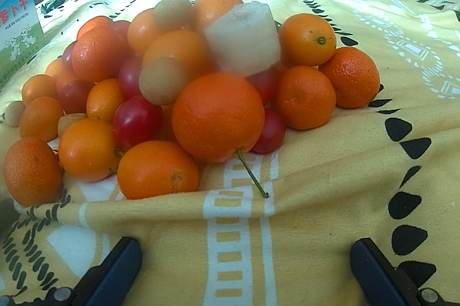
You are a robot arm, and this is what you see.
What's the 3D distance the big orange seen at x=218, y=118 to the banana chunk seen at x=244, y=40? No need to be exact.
4 cm

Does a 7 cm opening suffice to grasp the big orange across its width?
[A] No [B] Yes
[B] Yes

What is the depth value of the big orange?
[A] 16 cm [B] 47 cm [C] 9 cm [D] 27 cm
[C] 9 cm

